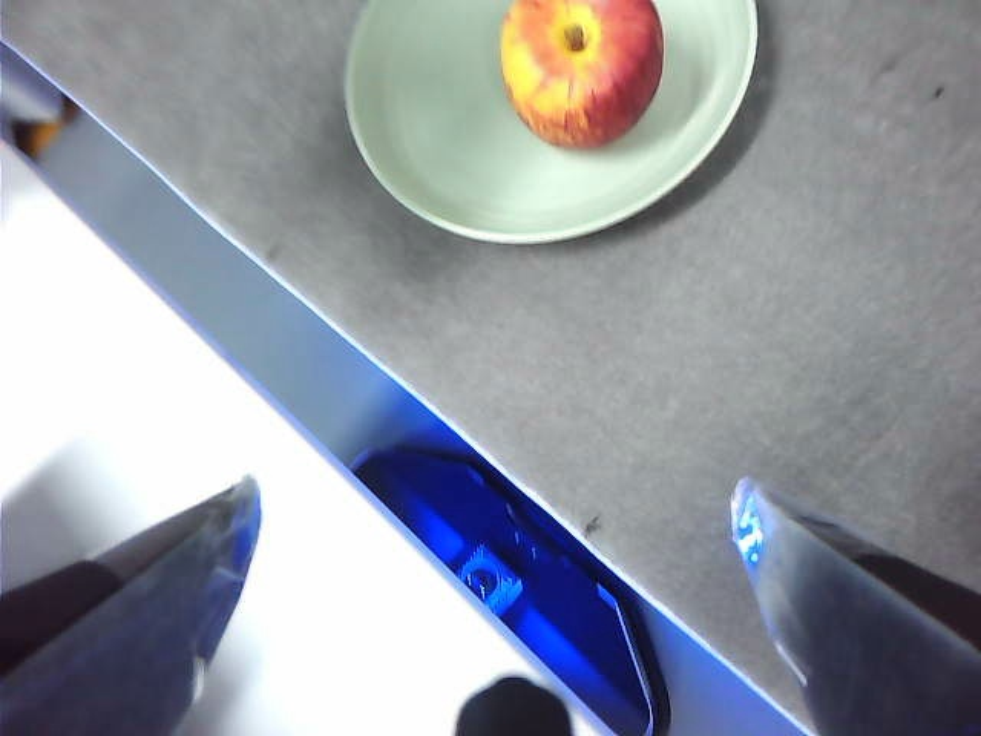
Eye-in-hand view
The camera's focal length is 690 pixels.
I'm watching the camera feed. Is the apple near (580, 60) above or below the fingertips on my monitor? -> above
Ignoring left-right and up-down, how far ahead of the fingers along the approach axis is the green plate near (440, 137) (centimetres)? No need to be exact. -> approx. 27 cm
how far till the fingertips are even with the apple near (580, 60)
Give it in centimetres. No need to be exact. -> approx. 19 cm
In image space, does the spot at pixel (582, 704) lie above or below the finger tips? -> below
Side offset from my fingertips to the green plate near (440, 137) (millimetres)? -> 32 mm to the left
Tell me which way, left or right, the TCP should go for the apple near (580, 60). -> right
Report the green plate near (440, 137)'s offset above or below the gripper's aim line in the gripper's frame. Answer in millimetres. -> 53 mm up
